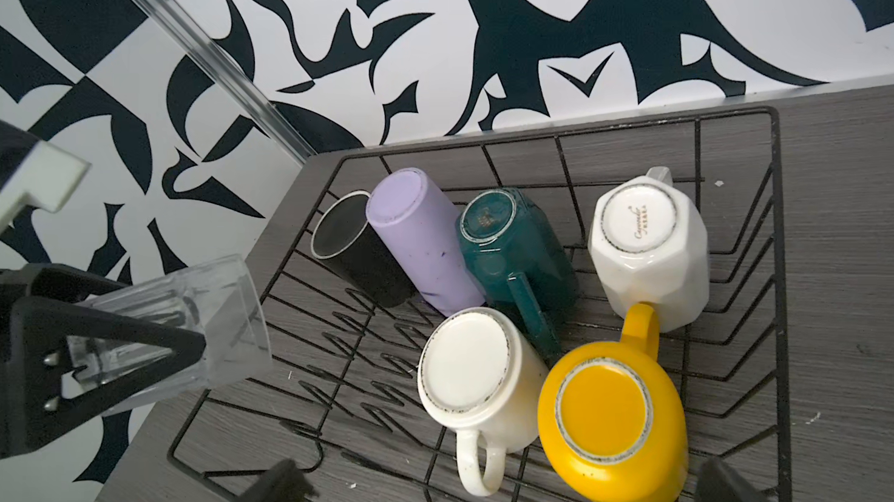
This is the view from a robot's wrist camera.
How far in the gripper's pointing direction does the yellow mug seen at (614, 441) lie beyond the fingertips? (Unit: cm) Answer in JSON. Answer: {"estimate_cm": 8.2}
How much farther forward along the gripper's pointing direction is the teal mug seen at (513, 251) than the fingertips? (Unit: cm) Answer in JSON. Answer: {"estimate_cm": 20.5}
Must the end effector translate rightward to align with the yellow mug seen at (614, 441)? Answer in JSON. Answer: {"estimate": true}
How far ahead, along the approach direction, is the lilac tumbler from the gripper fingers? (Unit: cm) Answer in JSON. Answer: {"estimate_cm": 24.2}
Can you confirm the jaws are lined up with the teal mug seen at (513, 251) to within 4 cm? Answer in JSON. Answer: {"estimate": false}
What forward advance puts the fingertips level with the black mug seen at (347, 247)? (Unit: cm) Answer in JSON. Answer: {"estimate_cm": 28.6}
